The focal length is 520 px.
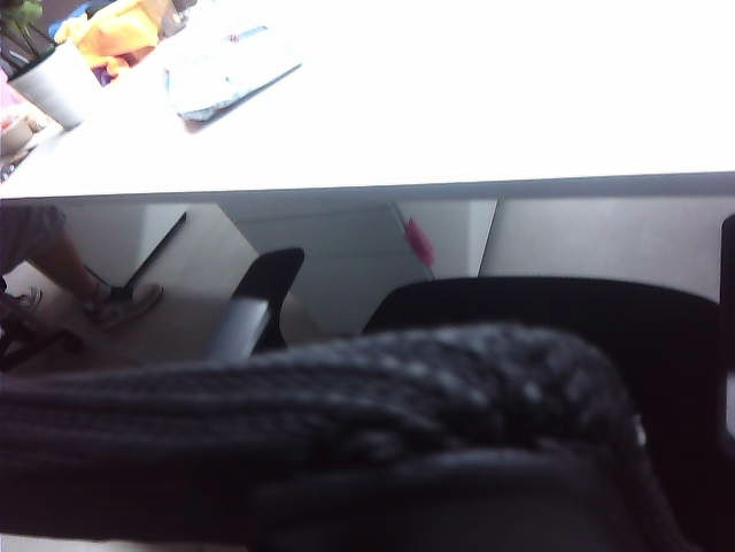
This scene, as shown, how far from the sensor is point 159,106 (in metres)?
0.989

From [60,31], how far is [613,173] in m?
1.443

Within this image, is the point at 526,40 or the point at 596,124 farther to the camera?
the point at 526,40

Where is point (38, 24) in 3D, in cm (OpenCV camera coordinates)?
(-82.0, -60.9, 127.2)

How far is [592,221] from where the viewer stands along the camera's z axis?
142.1 cm

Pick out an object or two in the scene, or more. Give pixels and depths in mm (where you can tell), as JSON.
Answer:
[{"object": "plant pot", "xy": [52, 81], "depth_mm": 1126}, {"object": "white table", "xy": [459, 104], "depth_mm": 539}, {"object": "seat", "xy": [540, 305]}, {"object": "armrest", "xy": [247, 311], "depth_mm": 667}]

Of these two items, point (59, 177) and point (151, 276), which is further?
point (151, 276)

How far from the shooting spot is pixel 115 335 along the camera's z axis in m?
2.261

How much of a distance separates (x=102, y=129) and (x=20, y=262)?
1.370 meters

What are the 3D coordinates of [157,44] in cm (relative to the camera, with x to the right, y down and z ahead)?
(-56.4, -60.0, 137.0)

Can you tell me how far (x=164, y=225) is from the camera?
8.968 ft

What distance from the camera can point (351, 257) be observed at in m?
1.167

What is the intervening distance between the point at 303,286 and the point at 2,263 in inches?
56.40

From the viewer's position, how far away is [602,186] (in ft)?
1.296

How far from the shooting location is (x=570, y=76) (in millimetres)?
488

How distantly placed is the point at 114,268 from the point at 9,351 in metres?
0.751

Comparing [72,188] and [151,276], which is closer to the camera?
[72,188]

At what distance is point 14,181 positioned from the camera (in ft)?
3.591
